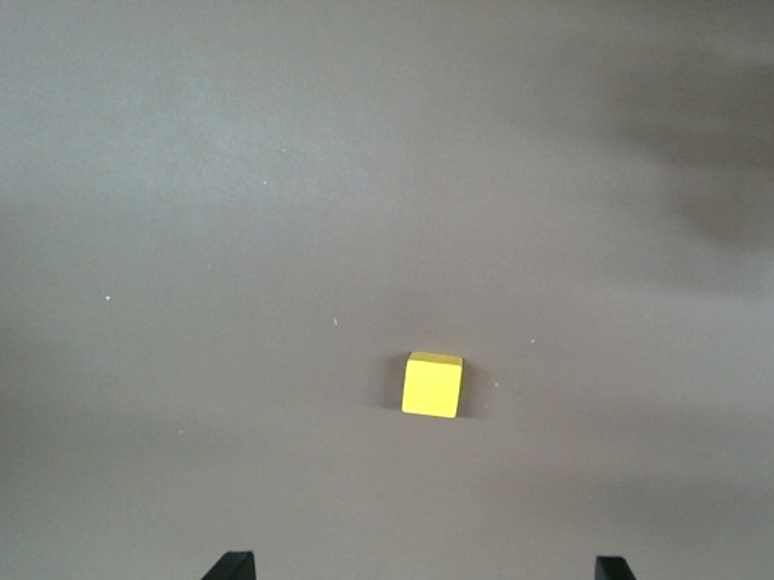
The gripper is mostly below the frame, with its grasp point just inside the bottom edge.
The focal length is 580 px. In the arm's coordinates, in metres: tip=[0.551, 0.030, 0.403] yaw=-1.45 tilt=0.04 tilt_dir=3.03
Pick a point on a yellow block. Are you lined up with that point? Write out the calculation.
Yellow block: at (433, 376)
Spot straight below the gripper: (456, 368)
Offset right in the picture: about -0.020 m
Offset up in the picture: about -0.008 m
Picture right, in the arm's axes = (cos(yaw), sin(yaw)) = (cos(-1.45), sin(-1.45)) = (0.121, -0.993)
Picture up, in the arm's axes = (-sin(yaw), cos(yaw)) = (0.993, 0.121)
Move = offset right * picture right + offset up * picture up = -0.020 * (0.121, -0.993) + (-0.008) * (0.993, 0.121) = (-0.010, 0.019) m
Goal = tip + move = (0.551, 0.030) + (-0.010, 0.019) = (0.541, 0.049) m
Length of the move = sqrt((-0.010)^2 + 0.019^2) = 0.021 m
Lined up (within 0.02 m)? 0.021 >= 0.02, so no
